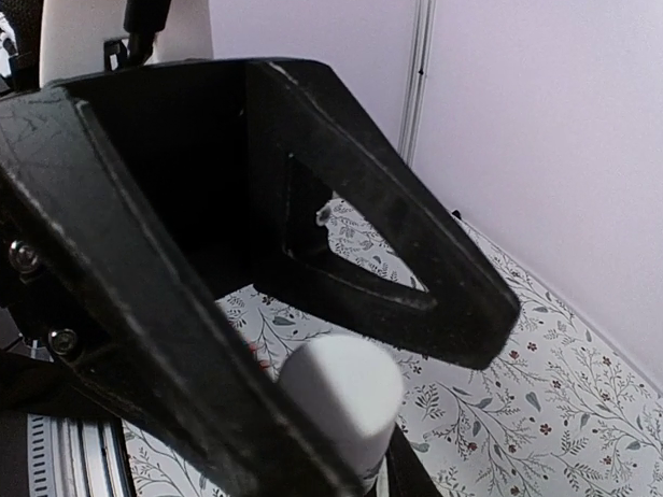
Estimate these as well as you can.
**Question:** Which is the more faraway one, pixel <87, 491> or pixel <163, 67>?
**Answer:** Pixel <87, 491>.

**Question:** I want to know how far pixel <150, 23> is from the camera. (Unit: mm)
**Answer:** Approximately 74 mm.

**Question:** camera to pixel <135, 46> distance pls
(Unit: mm)
**Answer:** Approximately 76 mm.

**Question:** does the camera sit more than 50 mm from pixel <294, 202>
Reply YES or NO.
**Answer:** YES.

**Question:** If I'm looking through this camera, how far away is pixel <263, 118>? (Unit: mm)
**Answer:** Approximately 85 mm.

